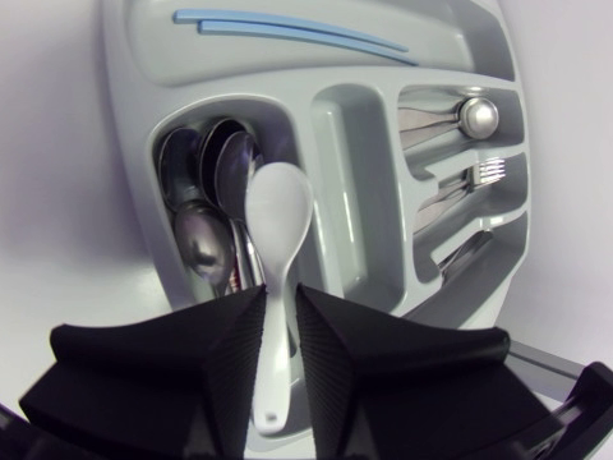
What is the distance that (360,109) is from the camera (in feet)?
0.454

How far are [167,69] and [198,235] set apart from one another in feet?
0.269

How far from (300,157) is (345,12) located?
13.3 centimetres

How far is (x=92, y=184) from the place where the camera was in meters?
0.105

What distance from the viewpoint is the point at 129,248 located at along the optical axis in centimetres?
12.0

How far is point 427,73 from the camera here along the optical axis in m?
0.140

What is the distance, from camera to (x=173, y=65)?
0.113 m

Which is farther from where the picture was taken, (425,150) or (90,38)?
(425,150)

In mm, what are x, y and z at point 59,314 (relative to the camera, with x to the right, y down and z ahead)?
(-122, 45, 102)

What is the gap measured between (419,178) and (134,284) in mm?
161

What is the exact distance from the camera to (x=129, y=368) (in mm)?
37

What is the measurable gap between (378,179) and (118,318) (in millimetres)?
154

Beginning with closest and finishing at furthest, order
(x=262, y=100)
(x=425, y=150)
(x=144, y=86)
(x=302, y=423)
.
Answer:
(x=144, y=86) → (x=262, y=100) → (x=302, y=423) → (x=425, y=150)

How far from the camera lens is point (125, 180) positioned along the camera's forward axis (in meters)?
0.114

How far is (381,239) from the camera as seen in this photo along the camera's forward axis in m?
0.162

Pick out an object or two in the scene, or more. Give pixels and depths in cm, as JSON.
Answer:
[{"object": "white spoon", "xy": [276, 243], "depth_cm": 10.7}, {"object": "thin blue stick", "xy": [290, 31], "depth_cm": 13.7}]

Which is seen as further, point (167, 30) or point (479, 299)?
point (479, 299)

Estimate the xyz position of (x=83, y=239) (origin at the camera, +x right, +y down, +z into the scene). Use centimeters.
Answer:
(-10.3, 0.6, 10.7)
